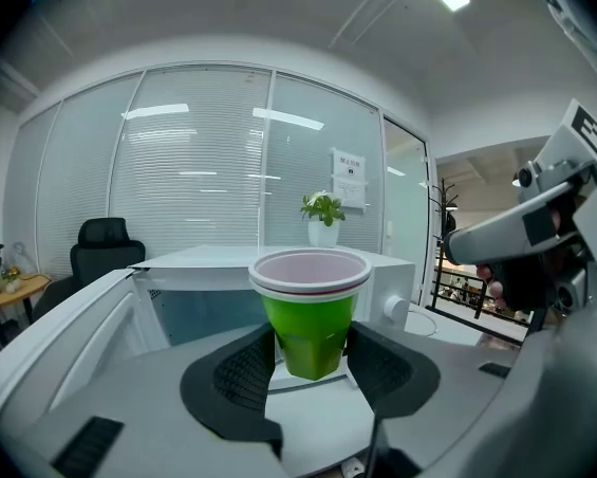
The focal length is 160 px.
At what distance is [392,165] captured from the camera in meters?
1.464

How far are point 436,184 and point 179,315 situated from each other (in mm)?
2691

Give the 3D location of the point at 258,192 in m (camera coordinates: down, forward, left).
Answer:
(-0.313, 1.060, 0.274)

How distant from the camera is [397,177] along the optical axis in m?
1.501

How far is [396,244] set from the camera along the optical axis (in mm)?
1542

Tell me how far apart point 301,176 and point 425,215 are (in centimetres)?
171.1

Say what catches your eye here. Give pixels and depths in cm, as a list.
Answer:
- green plastic cup [311,314]: 6.8 cm

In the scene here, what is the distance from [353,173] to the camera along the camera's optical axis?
1.276m

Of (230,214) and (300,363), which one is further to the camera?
(230,214)

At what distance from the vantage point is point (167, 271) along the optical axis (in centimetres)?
18.4

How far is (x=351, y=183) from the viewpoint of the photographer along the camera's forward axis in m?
1.275

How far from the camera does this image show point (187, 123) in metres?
0.869

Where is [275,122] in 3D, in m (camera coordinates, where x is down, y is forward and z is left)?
(-0.877, 1.056, 0.185)

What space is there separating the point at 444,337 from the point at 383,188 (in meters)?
1.384

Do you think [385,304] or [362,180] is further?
[362,180]

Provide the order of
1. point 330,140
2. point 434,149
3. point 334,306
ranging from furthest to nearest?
1. point 434,149
2. point 330,140
3. point 334,306

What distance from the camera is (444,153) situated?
1554mm

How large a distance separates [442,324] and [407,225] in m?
1.468
